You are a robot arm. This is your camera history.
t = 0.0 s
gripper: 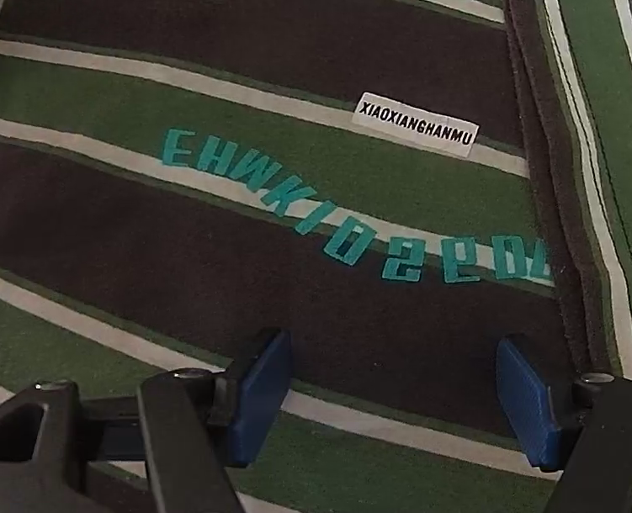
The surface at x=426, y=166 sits 18.5 centimeters from the camera.
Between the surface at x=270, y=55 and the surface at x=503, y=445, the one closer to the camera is the surface at x=503, y=445.
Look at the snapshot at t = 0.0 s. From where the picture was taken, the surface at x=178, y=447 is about 7.9 centimeters away.
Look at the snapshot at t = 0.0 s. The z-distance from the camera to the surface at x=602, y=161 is 17.7 centimeters.
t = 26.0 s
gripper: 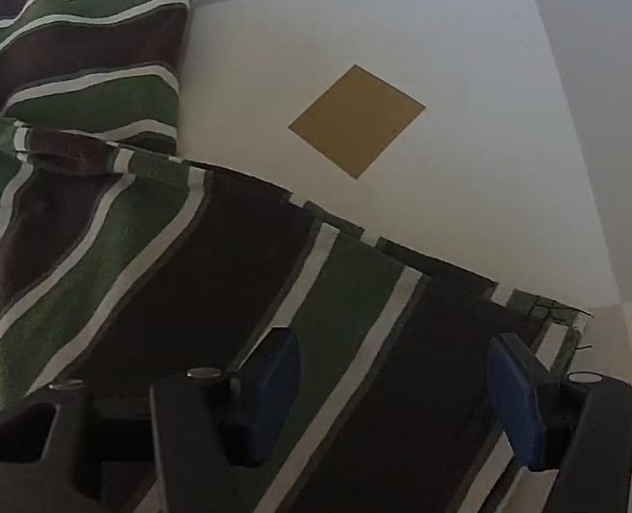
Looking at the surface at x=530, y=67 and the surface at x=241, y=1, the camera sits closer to the surface at x=530, y=67.
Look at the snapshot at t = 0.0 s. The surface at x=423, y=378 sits 16.5 centimeters from the camera.
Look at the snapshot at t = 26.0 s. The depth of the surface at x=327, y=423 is 18.4 centimeters.
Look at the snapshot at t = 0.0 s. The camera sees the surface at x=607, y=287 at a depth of 16.4 centimeters.
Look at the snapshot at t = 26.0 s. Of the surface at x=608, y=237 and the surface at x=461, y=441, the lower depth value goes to the surface at x=461, y=441.
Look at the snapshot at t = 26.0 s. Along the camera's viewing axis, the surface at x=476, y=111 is 24.0 centimeters out.
